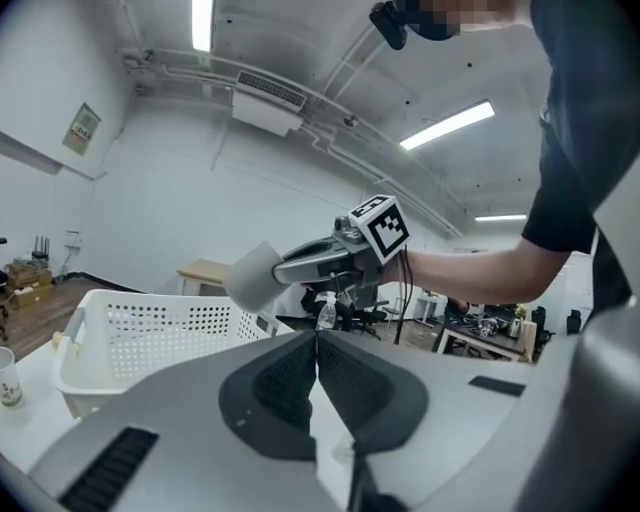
### Could you estimate how far the point at (259, 158) is from the camera? A rough figure will do.
Depth: 8 feet.

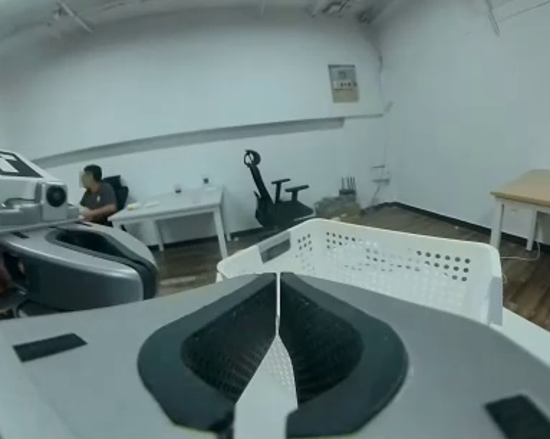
### Could you estimate how far the point at (384, 213) is from the camera? A rough figure will do.
Depth: 10 feet.

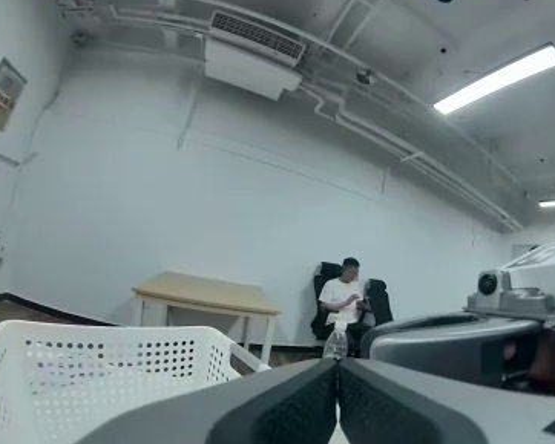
### Could you estimate how far the point at (311, 256) is from the camera? A rough figure will do.
Depth: 9 feet.

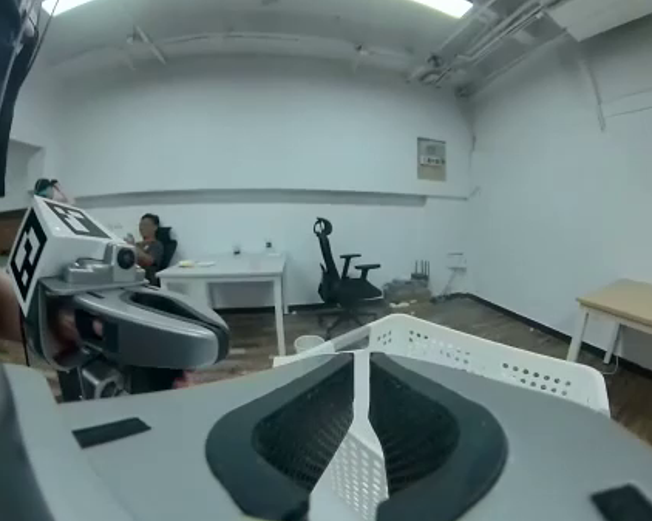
### Could you estimate how far the basket at (512, 365) is from the camera? A rough figure will do.
Depth: 1 foot.

